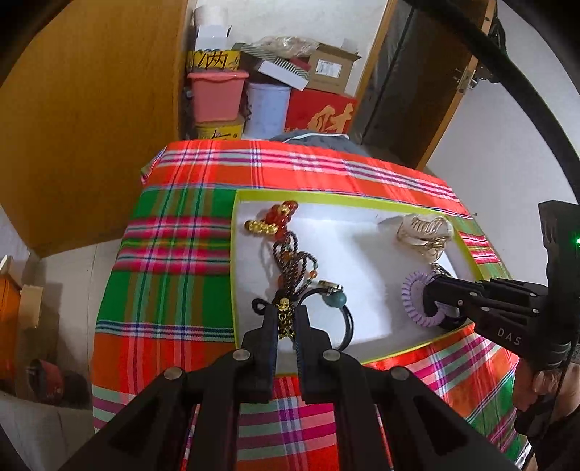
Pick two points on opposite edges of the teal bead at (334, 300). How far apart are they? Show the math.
Real size ≈ 1.7 cm
Endpoints: (325, 303), (346, 297)
Apparent size = sqrt((346 - 325)^2 + (303 - 297)^2) = 22 px
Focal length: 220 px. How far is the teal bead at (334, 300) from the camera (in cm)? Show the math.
Distance = focal length * real size / apparent size = 220 * 1.7 / 22 = 17.0 cm
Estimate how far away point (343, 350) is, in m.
0.149
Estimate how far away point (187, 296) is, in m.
0.151
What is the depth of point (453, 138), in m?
1.294
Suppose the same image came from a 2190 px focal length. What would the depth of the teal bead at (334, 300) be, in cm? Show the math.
Distance = focal length * real size / apparent size = 2190 * 1.7 / 22 = 169.2 cm
